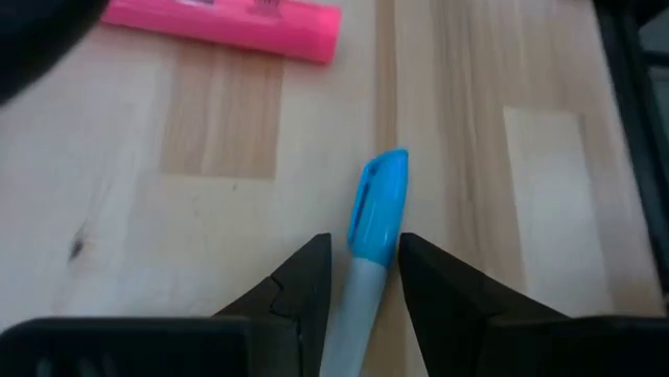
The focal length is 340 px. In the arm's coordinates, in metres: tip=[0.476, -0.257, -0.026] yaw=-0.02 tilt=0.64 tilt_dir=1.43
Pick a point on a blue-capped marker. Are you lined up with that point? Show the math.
Blue-capped marker: at (382, 189)
Spot straight below the gripper: (367, 250)
Offset right in the image ≈ 0.002 m
Offset up in the image ≈ 0.016 m
Image right, in the arm's axes = (cos(yaw), sin(yaw)) = (cos(-0.02), sin(-0.02)) = (1.000, -0.020)
Image up, in the arm's axes = (-sin(yaw), cos(yaw)) = (0.020, 1.000)
Move = offset right × image right + offset up × image up = 0.002 × (1.000, -0.020) + 0.016 × (0.020, 1.000) = (0.002, 0.016) m
Goal = tip + move = (0.476, -0.257) + (0.002, 0.016) = (0.478, -0.241) m
Length of the move = √(0.002² + 0.016²) = 0.016 m
Lined up (within 0.02 m)? 0.016 < 0.02, so yes
